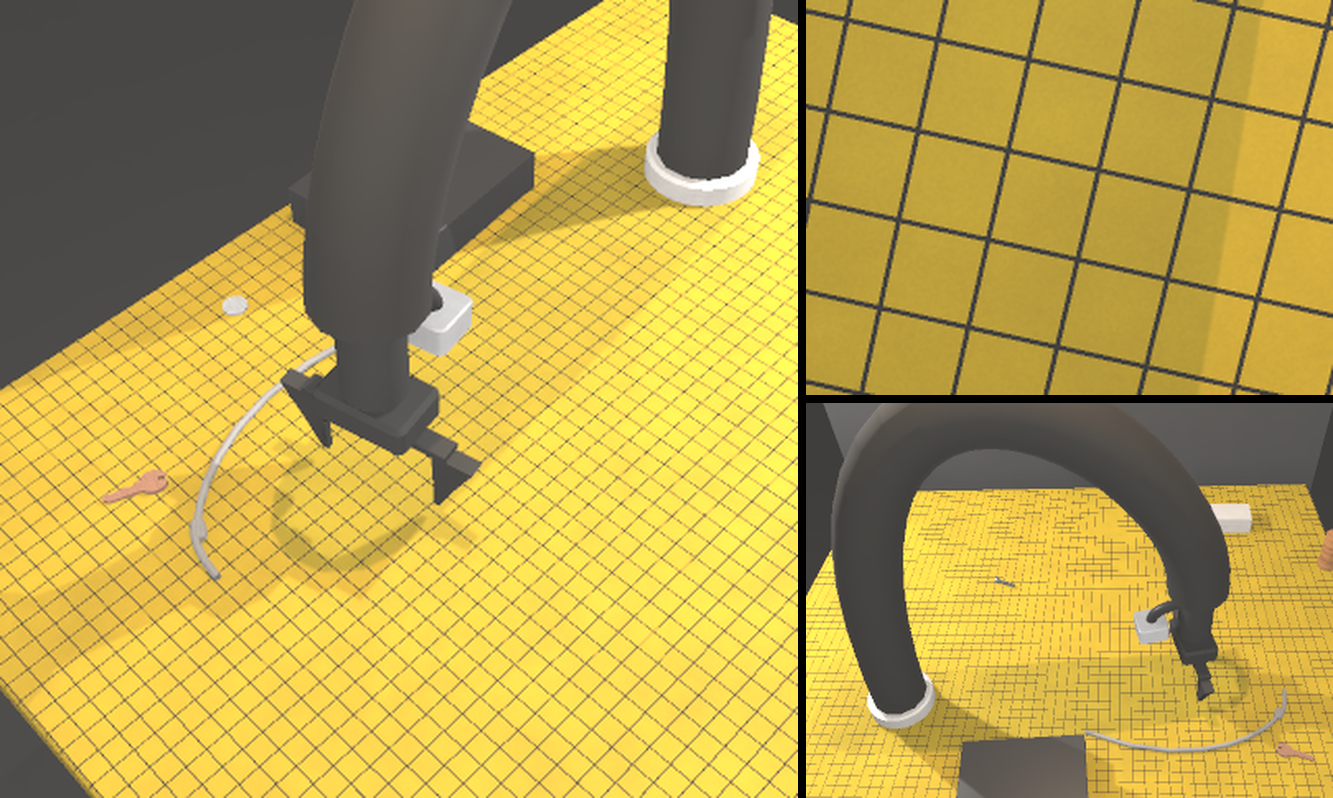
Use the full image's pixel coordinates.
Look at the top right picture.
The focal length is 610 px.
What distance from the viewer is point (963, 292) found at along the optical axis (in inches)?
3.97

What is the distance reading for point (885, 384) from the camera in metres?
0.101

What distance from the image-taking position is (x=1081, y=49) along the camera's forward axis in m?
0.099

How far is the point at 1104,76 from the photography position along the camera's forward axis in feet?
0.328

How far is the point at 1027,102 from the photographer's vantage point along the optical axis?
9.8cm

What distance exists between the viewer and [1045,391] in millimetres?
106
